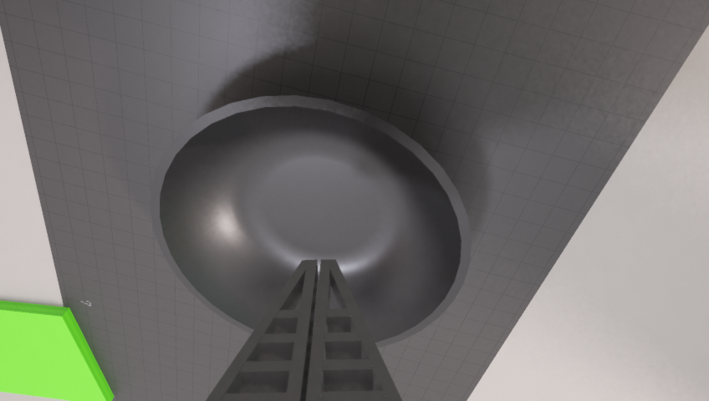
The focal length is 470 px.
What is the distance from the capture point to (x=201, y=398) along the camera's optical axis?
0.843 ft

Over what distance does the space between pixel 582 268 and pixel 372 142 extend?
9.5cm

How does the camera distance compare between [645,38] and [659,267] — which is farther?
[659,267]

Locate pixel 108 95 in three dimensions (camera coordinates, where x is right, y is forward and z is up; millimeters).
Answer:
(-83, 158, 36)

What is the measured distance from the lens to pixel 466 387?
8.68 inches

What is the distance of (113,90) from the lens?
15.7 cm

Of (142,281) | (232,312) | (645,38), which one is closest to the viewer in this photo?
(645,38)

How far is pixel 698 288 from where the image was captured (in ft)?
0.561

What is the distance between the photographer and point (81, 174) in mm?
179

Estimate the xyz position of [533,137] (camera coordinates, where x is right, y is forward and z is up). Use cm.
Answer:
(5.6, 14.6, 2.0)

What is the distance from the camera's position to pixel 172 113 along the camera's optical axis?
0.520ft

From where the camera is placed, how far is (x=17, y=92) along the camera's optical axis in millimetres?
162

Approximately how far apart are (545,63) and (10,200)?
0.209 metres

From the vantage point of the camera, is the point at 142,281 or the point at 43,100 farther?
the point at 142,281

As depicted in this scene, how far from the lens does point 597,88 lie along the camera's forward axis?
0.135 meters

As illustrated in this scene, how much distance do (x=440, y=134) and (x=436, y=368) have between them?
12.0 centimetres

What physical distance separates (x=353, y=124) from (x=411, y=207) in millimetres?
39

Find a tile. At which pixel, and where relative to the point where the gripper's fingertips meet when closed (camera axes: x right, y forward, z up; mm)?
[47,355], offset (-151, 116, -63)
